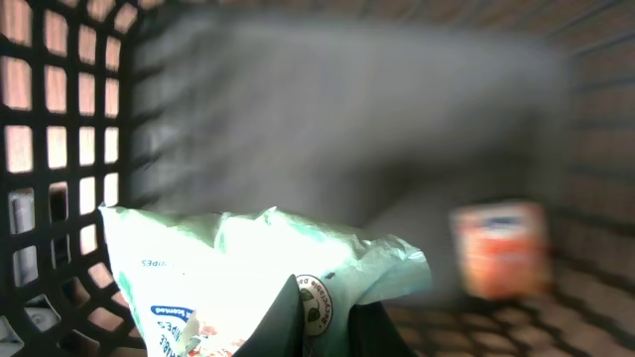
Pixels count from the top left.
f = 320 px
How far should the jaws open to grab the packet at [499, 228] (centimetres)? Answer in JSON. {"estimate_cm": 7.0}
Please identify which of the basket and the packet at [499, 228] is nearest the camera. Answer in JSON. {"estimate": "basket"}
